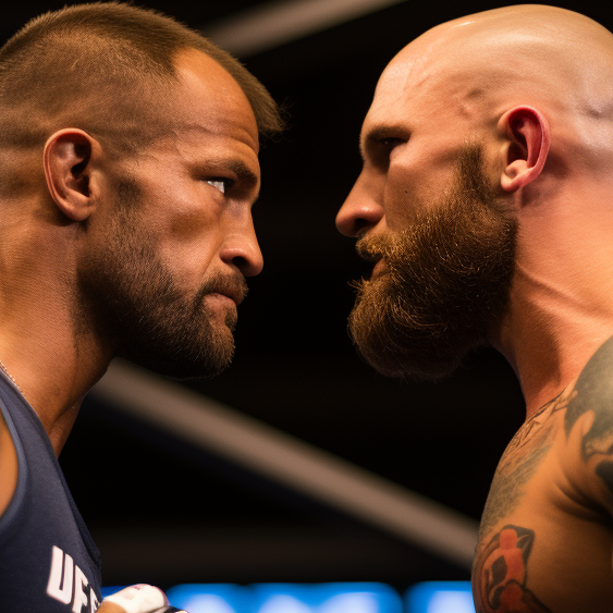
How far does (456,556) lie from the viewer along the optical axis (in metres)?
4.73

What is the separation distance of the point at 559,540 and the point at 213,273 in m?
0.74

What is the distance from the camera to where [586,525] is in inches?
66.6

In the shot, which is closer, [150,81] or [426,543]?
[150,81]

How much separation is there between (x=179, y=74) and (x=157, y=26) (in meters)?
0.13

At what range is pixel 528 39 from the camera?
2.19 metres

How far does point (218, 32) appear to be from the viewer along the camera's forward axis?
13.1 ft

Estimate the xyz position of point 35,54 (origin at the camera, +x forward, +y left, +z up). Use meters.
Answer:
(2.12, 0.46, 0.43)

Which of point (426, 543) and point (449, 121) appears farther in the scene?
point (426, 543)

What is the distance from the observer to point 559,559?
5.63 ft

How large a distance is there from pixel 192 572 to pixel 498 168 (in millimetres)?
4642

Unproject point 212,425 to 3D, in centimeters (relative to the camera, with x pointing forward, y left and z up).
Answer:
(459, 35, -44)

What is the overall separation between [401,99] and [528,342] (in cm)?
53

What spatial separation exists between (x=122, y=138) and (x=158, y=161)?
0.07m

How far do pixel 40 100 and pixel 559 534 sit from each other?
1085mm

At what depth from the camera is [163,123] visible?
2072 mm

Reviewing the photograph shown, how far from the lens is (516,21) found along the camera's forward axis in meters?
2.23

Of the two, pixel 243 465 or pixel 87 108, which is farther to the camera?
pixel 243 465

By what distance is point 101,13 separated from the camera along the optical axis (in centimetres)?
218

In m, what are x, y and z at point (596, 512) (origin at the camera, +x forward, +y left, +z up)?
(1.67, -0.39, -0.28)

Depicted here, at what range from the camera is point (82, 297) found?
202 cm
